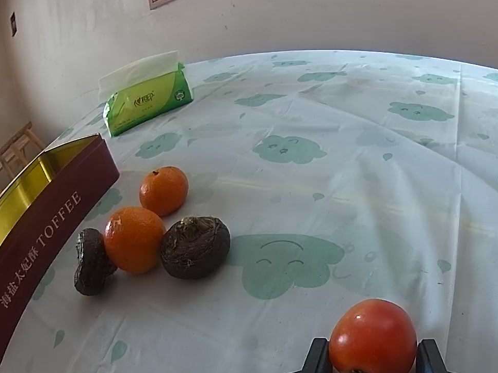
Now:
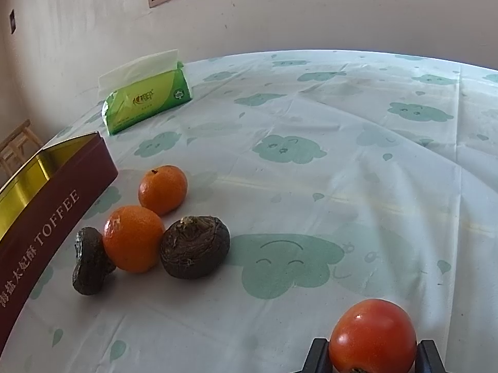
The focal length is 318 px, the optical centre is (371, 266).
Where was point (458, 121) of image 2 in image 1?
[459, 120]
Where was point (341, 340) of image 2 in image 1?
[341, 340]
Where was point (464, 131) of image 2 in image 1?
[464, 130]
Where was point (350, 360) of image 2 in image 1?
[350, 361]
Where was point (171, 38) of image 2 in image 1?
[171, 39]
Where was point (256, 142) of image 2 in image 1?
[257, 143]
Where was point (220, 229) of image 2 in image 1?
[220, 229]
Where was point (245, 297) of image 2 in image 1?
[246, 298]
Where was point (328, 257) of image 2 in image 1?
[328, 257]
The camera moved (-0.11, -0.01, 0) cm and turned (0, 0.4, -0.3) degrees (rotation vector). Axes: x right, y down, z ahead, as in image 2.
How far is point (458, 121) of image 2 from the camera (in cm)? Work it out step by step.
Same point in image 1: (459, 120)
Lens distortion: too large to triangulate
Depth ~ 27.7 cm
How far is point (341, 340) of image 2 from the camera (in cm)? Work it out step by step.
Same point in image 1: (341, 340)
Lens distortion: small
Corrected for the turn = (341, 340) rotated by (0, -0.4, 0.3) degrees = (338, 340)
Shift in x = 338 - 341 = -3 px, too small to triangulate
Depth ~ 10.7 cm
